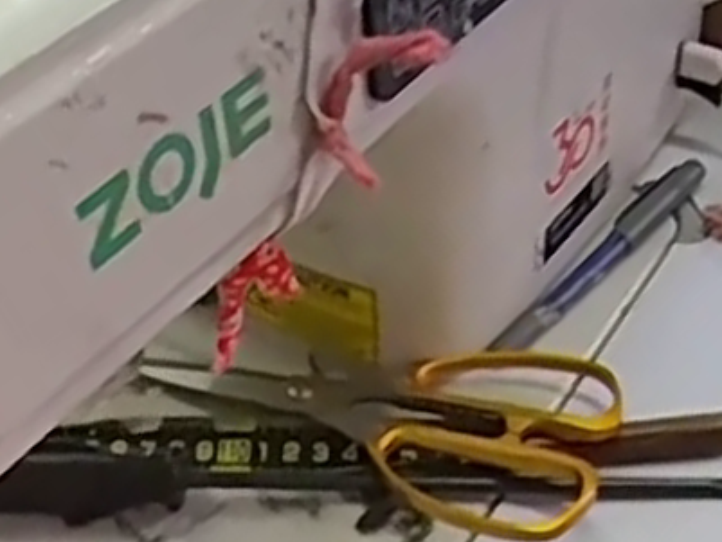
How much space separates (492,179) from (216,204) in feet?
0.475

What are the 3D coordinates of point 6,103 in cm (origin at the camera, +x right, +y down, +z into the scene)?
(-6.4, -3.0, 23.3)

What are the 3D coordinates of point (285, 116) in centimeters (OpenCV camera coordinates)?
(-1.8, -3.6, 30.2)

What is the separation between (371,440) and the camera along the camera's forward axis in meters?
0.425

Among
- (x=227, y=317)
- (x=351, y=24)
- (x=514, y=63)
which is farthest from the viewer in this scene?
(x=514, y=63)

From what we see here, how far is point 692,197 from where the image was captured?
53.8cm

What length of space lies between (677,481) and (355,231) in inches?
5.22

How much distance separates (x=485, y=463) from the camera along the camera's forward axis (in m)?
0.418

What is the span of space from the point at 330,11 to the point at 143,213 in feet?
0.224

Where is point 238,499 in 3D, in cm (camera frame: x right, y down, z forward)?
(-4.0, 7.5, 42.3)

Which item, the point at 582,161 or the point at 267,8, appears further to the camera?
the point at 582,161

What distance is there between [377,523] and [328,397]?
0.051m

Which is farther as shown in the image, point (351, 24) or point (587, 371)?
point (587, 371)

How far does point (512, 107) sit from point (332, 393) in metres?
0.117

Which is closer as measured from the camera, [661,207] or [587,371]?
[587,371]

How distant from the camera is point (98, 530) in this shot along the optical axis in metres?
0.416

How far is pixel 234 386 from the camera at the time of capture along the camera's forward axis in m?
0.458

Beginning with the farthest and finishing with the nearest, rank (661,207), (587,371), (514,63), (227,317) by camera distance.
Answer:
(661,207)
(587,371)
(514,63)
(227,317)

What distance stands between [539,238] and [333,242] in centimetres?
8.5

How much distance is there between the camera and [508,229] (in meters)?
0.442

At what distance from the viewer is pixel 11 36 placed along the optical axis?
23.6 cm

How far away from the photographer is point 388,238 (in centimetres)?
42.2

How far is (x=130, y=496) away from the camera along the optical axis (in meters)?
0.422
